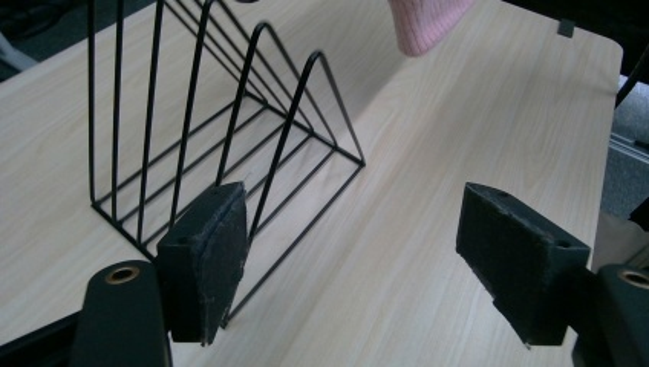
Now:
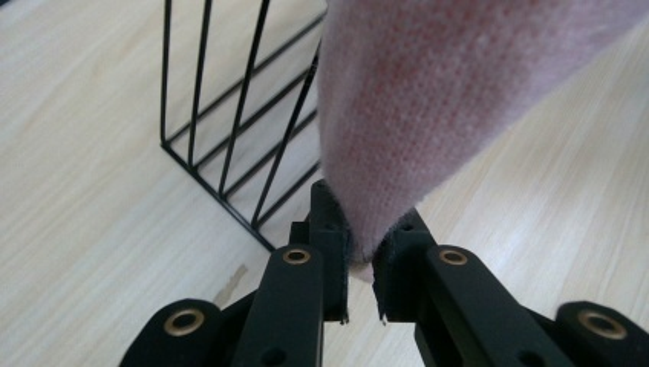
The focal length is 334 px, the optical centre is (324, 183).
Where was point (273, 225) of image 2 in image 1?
hidden
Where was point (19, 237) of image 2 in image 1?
out of view
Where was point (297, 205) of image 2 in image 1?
hidden
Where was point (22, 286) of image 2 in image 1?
out of view
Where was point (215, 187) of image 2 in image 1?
[134, 237]
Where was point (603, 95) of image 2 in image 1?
[468, 143]
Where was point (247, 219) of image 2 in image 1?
hidden
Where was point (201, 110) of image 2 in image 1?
[130, 175]
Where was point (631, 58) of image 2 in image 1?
[486, 115]
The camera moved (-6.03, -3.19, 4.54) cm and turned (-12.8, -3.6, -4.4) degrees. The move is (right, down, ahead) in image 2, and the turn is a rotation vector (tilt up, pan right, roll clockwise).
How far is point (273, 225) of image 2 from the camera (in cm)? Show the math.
Match in image 1: hidden, so can't triangulate
Depth: about 23.5 cm
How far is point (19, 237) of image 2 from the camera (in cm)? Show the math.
Match in image 1: out of view, so can't triangulate
Depth: about 22.7 cm
